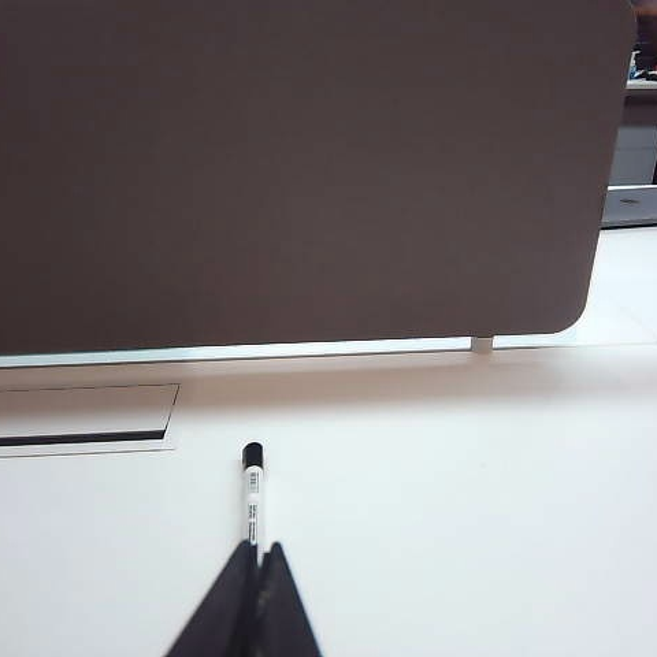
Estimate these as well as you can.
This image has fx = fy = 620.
Compute the distance from the fingertips to the marker near [252, 490]. Use a full sentence.
Answer: The marker near [252, 490] lies roughly 37 centimeters from the fingertips.
